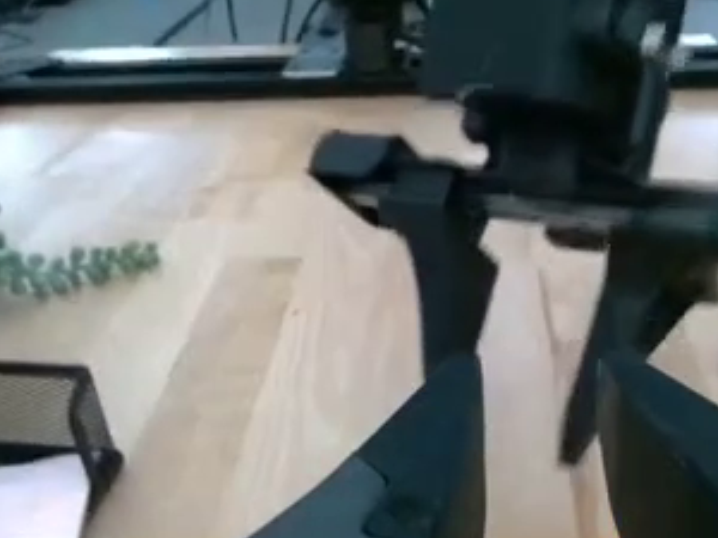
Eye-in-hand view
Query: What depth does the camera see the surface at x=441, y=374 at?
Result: around 3.9 inches
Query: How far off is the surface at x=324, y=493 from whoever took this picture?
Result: around 2.7 inches
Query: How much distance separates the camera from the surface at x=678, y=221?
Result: around 8.7 inches
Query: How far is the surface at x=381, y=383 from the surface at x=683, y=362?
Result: around 5.8 inches
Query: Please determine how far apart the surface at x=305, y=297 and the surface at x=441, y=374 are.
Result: around 13.8 inches
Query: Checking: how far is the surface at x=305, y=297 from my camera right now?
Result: around 17.6 inches
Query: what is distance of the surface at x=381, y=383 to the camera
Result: around 14.8 inches
